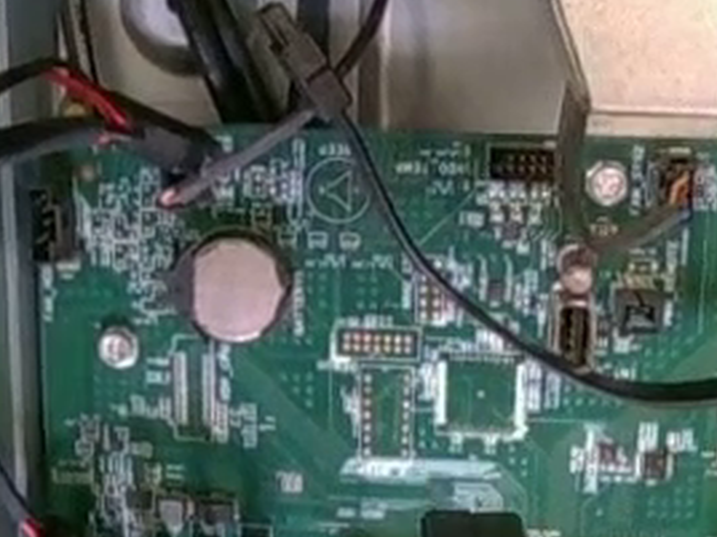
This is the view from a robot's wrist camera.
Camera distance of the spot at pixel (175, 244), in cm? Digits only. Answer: 21.0
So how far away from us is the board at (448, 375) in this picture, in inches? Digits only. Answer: 8.3
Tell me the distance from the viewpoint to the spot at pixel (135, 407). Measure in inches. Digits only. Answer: 8.6
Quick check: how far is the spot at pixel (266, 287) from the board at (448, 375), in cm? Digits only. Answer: 4.0
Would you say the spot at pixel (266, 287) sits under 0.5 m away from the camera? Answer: yes
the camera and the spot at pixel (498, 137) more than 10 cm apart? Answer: yes
